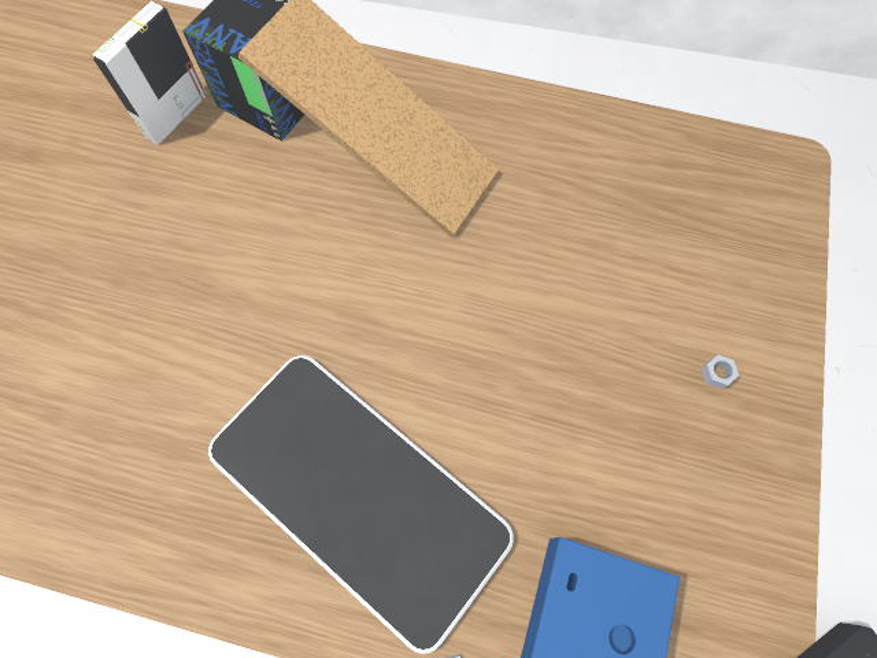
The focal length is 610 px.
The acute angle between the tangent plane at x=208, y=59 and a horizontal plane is 90°.
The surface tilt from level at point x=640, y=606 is 0°.
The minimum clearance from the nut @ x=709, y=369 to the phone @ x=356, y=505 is 14.2 centimetres.
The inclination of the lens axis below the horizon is 69°.
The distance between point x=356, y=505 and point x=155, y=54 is 29.1 centimetres.
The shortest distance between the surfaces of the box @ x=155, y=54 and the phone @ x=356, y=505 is 18.2 centimetres.
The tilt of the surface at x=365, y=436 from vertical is 90°.
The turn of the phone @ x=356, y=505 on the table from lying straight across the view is 40°.
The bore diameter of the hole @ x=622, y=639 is 1.2 centimetres.
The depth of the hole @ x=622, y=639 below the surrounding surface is 0.7 centimetres.
